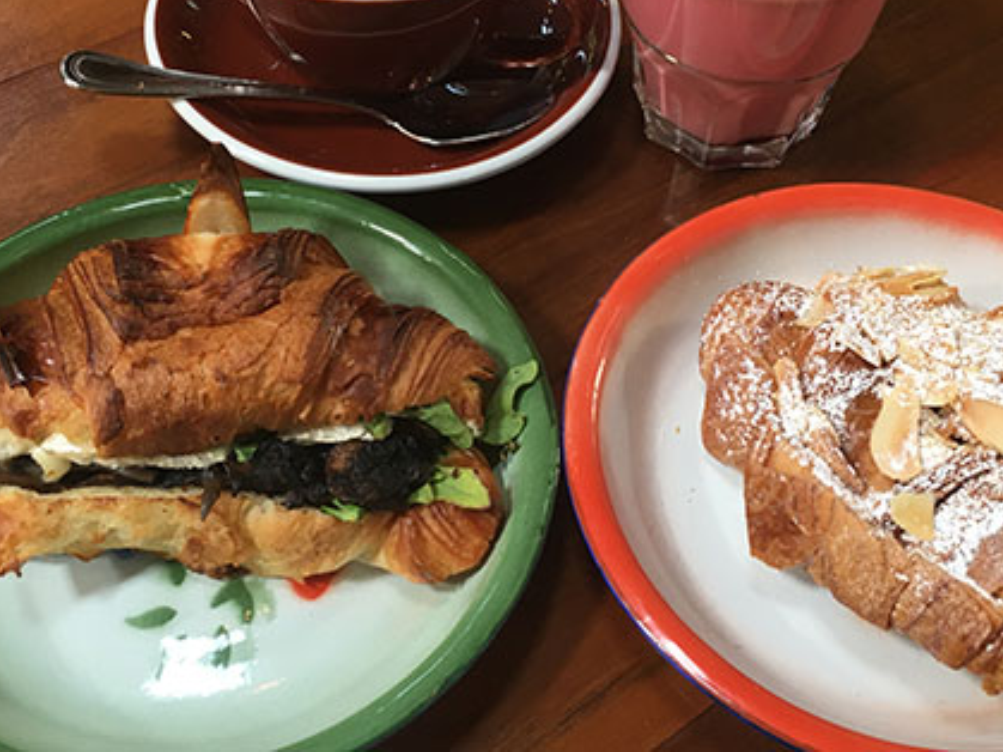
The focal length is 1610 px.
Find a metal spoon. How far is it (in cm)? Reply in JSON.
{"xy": [400, 113], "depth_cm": 47.1}
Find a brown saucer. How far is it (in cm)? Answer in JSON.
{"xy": [365, 144], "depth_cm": 46.4}
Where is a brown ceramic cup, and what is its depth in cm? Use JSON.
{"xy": [369, 13], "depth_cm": 45.0}
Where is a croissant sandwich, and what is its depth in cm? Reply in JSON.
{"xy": [195, 415], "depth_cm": 37.7}
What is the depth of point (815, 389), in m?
0.387
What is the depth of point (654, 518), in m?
0.400
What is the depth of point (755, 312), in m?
0.406
